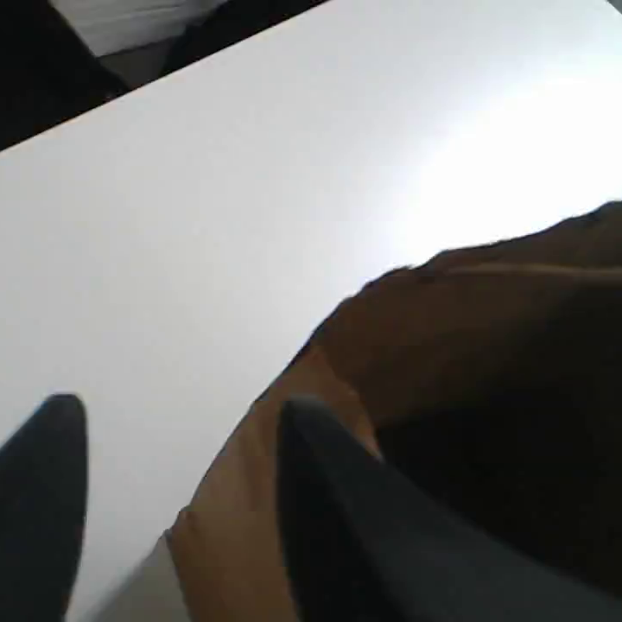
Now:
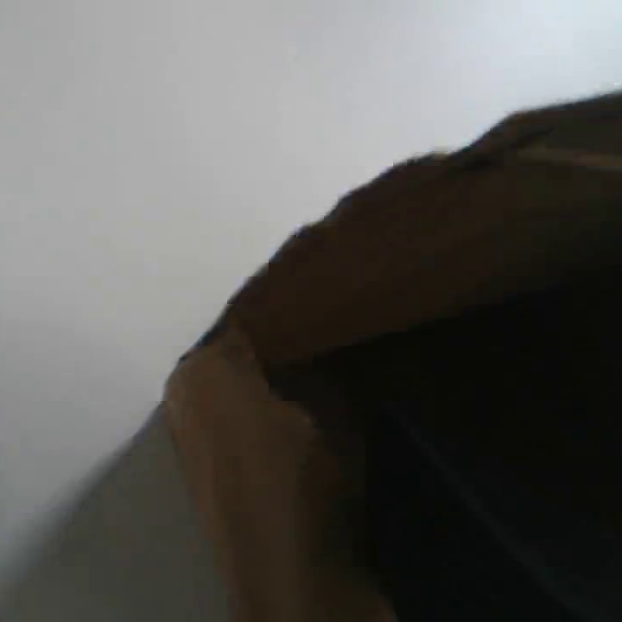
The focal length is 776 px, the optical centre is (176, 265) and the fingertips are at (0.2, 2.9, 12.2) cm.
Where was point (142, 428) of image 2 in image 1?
[151, 552]
